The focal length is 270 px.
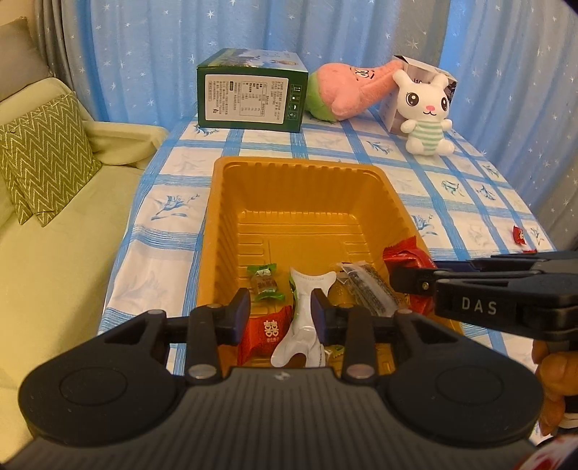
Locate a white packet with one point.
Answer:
[303,318]

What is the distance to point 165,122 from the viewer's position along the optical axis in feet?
3.25

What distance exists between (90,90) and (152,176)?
1.00 metres

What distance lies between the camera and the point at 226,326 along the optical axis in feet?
0.30

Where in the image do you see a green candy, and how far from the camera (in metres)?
(266, 284), 0.257 metres

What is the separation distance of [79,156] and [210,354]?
1.10 meters

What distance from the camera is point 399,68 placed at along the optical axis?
48.0 centimetres

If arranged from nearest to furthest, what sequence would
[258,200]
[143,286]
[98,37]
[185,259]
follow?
1. [143,286]
2. [185,259]
3. [258,200]
4. [98,37]

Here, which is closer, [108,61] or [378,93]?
[378,93]

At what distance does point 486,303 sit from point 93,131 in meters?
1.24

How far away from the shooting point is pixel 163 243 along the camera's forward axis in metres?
0.29

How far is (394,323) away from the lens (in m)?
0.09

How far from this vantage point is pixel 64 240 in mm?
665

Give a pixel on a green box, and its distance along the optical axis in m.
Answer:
(249,98), 0.457 m

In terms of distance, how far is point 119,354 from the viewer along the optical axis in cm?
6.0

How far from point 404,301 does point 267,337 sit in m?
0.14

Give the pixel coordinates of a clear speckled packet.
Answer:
[369,289]

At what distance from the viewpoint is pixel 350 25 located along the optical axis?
0.63m

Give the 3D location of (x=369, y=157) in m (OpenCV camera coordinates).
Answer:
(0.165, -0.133, 0.478)

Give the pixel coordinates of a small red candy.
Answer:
(520, 235)

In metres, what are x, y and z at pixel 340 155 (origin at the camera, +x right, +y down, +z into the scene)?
(0.106, -0.132, 0.470)

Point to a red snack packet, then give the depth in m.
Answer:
[405,253], 0.188 m

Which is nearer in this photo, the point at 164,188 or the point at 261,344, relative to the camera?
the point at 261,344
